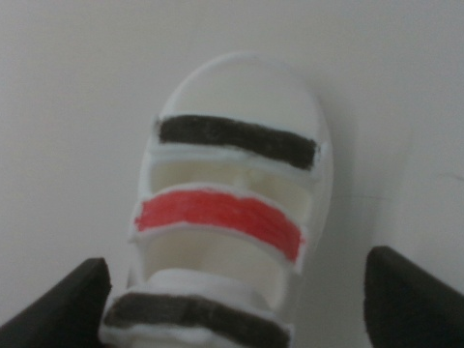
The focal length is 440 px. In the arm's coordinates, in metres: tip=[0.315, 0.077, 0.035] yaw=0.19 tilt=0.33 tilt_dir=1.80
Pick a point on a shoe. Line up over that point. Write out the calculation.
Shoe: pixel (233, 202)
Spot straight below the gripper: (242, 288)
Offset right in the image ~ -0.002 m
Offset up in the image ~ 0.026 m
Image right, in the arm's axes = (cos(yaw), sin(yaw)) = (cos(0.19), sin(0.19)) = (0.982, 0.189)
Image up, in the arm's axes = (-sin(yaw), cos(yaw)) = (-0.189, 0.982)
Move = offset right * image right + offset up * image up = -0.002 * (0.982, 0.189) + 0.026 * (-0.189, 0.982) = (-0.007, 0.025) m
New position = tip + move = (0.315, 0.077) + (-0.007, 0.025) = (0.308, 0.102) m
Distance to move = sqrt((-0.007)**2 + 0.025**2) = 0.026 m
Lined up before the move (within 0.02 m)? 0.026 >= 0.02, so no
